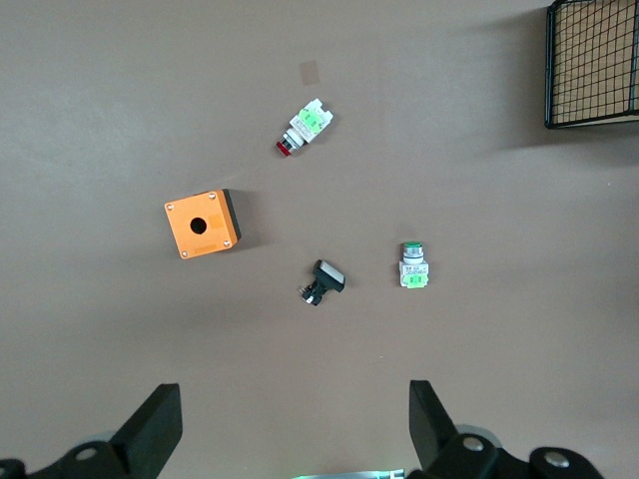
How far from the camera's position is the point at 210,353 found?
0.612 m

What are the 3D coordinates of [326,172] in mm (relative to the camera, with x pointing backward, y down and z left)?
(-554, -102, -6)

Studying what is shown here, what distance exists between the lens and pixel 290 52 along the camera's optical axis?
1.711 ft

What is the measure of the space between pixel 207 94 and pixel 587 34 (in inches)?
19.24

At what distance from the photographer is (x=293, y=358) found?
614 millimetres

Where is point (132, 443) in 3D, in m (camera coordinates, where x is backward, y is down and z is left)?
(-0.114, 0.059, 0.056)

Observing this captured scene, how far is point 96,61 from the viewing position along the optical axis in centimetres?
52.4

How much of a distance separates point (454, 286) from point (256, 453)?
431mm

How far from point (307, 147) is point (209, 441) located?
1.666 feet

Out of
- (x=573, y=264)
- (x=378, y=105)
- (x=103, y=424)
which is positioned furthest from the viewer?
(x=103, y=424)

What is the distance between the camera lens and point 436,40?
51.8cm

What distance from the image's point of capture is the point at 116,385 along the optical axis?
2.047 feet

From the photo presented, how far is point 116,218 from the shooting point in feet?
1.862

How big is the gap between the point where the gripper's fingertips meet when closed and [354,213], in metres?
0.420

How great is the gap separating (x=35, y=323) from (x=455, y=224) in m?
0.666

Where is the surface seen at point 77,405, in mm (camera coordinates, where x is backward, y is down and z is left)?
(-631, 267, 404)

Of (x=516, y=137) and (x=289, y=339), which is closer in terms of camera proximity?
(x=516, y=137)

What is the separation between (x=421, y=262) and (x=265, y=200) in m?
0.244

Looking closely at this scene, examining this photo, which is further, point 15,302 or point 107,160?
point 15,302

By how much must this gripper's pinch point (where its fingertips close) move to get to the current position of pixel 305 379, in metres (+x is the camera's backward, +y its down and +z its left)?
(-0.457, 0.157, 0.018)

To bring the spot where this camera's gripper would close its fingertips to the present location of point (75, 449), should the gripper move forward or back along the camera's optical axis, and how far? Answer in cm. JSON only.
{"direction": "back", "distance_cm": 6.2}

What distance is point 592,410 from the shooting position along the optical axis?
2.075 ft

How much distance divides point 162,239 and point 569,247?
0.609 m

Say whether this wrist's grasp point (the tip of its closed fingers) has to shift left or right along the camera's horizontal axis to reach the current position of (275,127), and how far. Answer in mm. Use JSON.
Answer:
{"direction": "left", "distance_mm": 56}

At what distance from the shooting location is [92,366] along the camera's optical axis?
0.617m

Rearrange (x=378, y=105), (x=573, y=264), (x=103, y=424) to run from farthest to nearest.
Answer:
(x=103, y=424), (x=573, y=264), (x=378, y=105)

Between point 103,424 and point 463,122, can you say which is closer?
point 463,122
